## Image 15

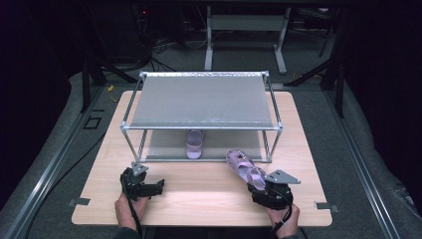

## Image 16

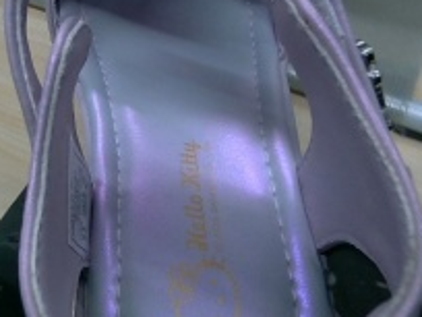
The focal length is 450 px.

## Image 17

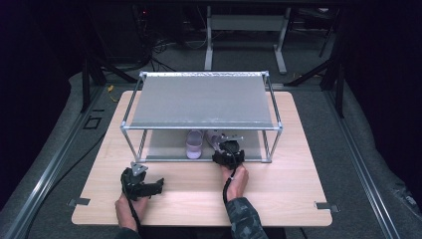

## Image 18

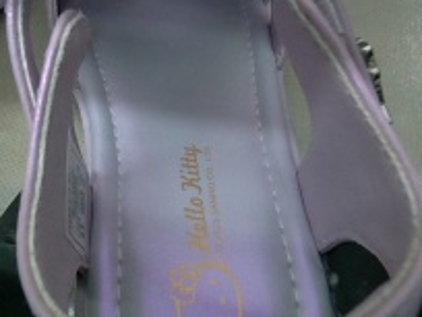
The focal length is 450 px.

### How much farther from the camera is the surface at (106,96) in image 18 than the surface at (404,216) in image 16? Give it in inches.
1.4

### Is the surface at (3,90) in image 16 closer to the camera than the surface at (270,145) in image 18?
No

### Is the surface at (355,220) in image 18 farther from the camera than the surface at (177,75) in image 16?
No

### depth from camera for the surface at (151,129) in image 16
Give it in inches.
3.9

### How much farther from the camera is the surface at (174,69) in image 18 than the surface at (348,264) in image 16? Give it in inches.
1.1

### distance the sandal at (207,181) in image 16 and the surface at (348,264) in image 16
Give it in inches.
1.2

